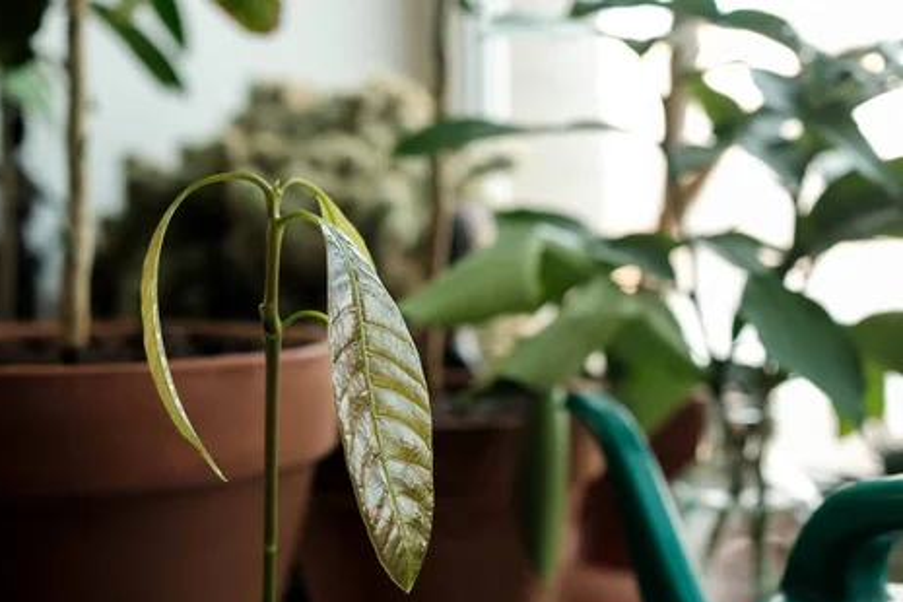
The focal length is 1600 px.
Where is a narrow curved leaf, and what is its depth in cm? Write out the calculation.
Pixel: (379, 408)
Edges: (344, 234), (410, 587)
Apparent size = √((410 − 344)² + (587 − 234)²) = 359 px
True size ≈ 10.3 cm
Distance from the camera = focal length × true size / apparent size = 1600 × 10.3 / 359 = 45.9 cm
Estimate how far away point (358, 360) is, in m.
0.46
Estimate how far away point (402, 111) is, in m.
0.99
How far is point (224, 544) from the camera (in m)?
0.65
